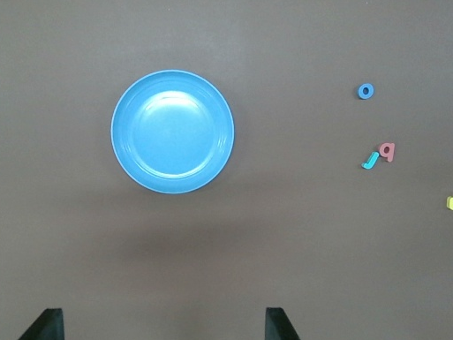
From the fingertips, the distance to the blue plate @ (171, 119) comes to 43 cm.
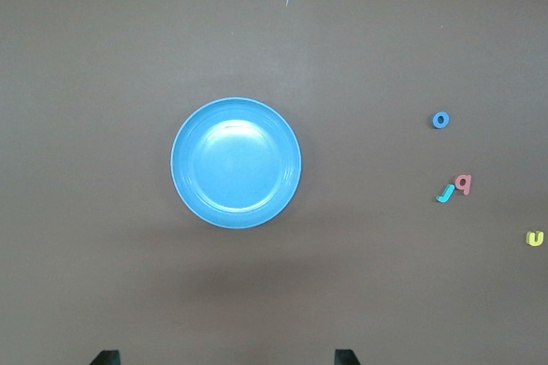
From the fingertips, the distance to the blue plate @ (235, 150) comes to 43 cm.
